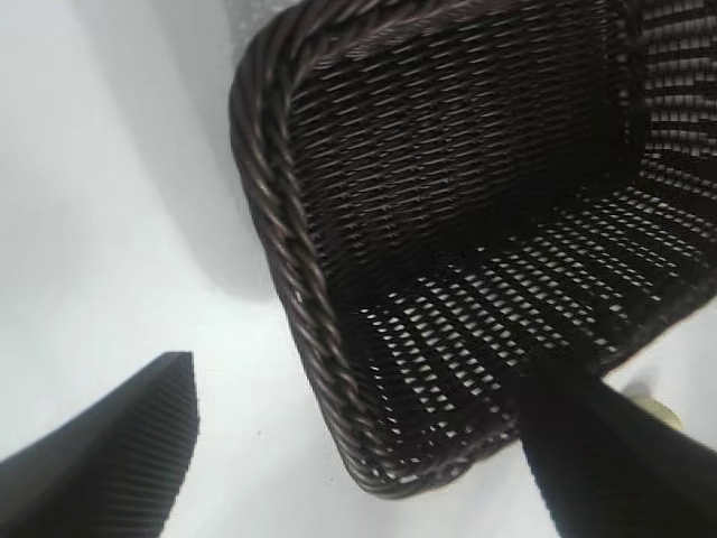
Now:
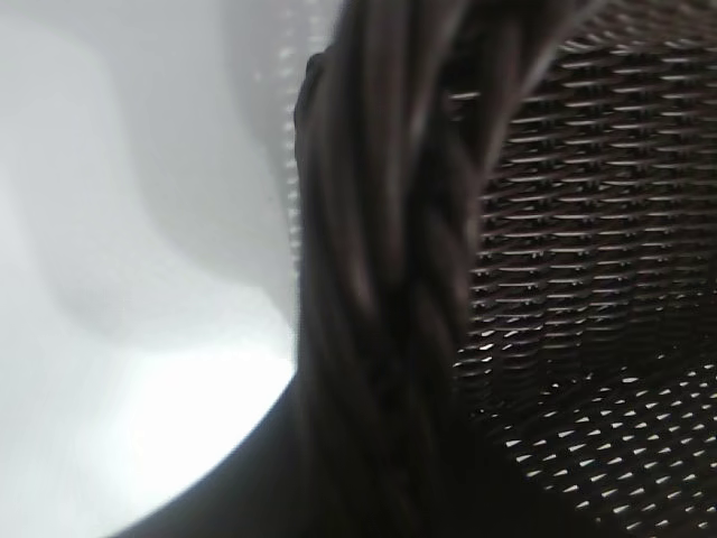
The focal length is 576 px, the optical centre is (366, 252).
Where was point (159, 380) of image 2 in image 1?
[138, 280]
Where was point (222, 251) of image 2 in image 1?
[187, 177]
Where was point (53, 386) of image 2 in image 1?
[56, 281]
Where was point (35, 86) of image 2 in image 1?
[53, 46]
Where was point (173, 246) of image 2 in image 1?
[150, 171]
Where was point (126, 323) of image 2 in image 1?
[114, 231]
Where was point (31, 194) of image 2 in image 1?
[46, 126]
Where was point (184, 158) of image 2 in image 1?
[160, 104]
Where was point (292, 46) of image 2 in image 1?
[239, 24]
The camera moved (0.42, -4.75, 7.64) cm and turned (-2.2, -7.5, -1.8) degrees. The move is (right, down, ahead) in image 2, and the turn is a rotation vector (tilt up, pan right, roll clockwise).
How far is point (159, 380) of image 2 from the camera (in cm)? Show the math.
Same point in image 1: (138, 280)
Lens distortion: small
With the camera's turn undone = (138, 280) rotated by (2.2, 7.5, 1.8) degrees = (221, 251)
Disparity in y = 251 - 380 = -129 px
Pixels from centre = 251 - 252 = -1 px
Depth = (focal length * move down - pixels from centre * move ahead) / disparity = (576 * (-4.75) - (-1) * 7.64) / (-129) = (-2736 - (-7.64)) / (-129) = -2728.36 / (-129) = 21.2 cm
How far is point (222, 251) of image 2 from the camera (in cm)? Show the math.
Same point in image 1: (187, 177)
Lens distortion: small
With the camera's turn undone = (187, 177) rotated by (2.2, 7.5, 1.8) degrees = (269, 153)
Disparity in y = 153 - 251 = -98 px
Pixels from centre = 153 - 252 = -99 px
Depth = (focal length * move down - pixels from centre * move ahead) / disparity = (576 * (-4.75) - (-99) * 7.64) / (-98) = (-2736 - (-756.36)) / (-98) = -1979.64 / (-98) = 20.2 cm
